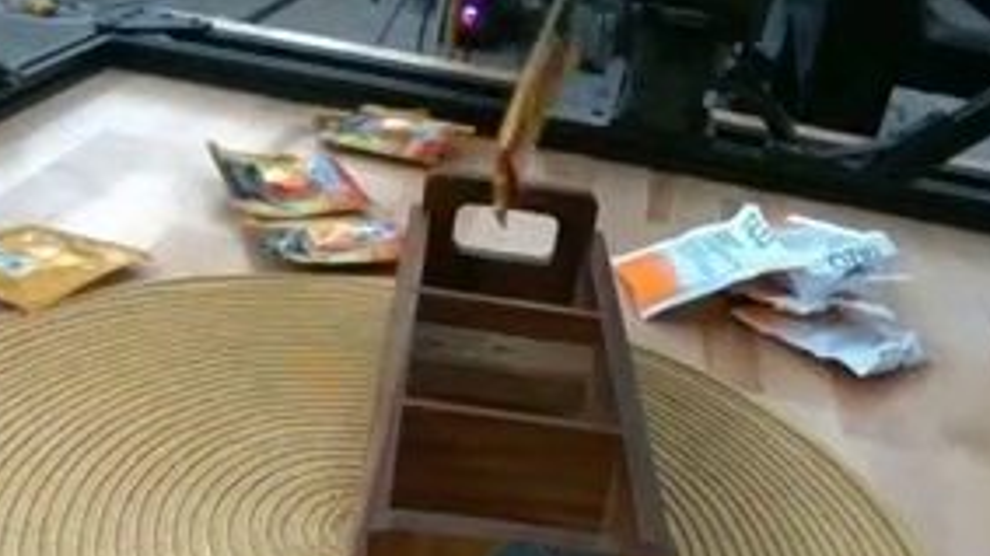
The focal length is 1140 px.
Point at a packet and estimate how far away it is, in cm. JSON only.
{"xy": [285, 187], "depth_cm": 59.0}
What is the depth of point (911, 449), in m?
0.452
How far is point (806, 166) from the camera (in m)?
0.714
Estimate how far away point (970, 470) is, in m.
0.444
